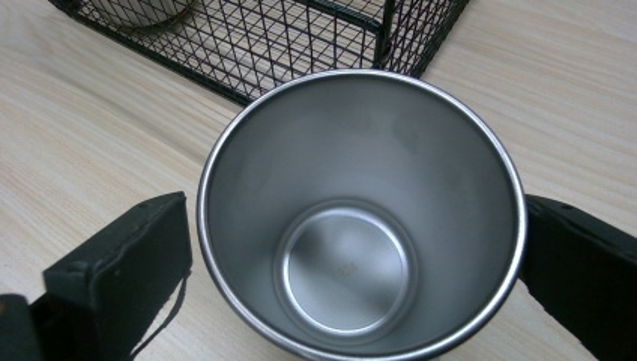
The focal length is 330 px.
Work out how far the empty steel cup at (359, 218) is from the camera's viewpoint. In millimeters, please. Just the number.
121

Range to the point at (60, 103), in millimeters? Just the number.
243

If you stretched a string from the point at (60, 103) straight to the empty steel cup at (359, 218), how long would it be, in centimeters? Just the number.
25.2

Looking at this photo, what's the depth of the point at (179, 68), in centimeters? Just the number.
24.7

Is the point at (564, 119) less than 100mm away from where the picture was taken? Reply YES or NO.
NO

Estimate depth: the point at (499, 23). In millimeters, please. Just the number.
265

